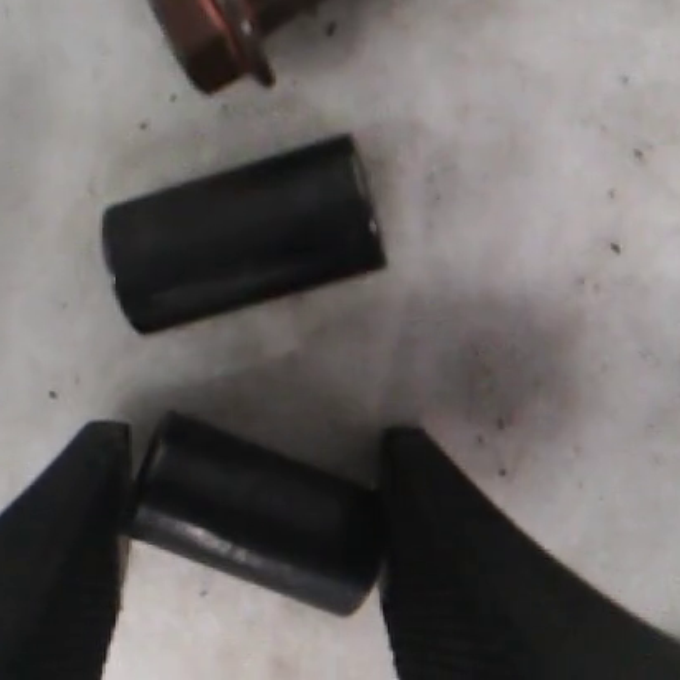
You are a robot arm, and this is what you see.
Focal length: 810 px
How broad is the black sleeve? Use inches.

Somewhere near 0.6in.

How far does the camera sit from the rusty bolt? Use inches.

It's 3.6in away.

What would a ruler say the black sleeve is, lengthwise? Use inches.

My estimate is 1.3in.

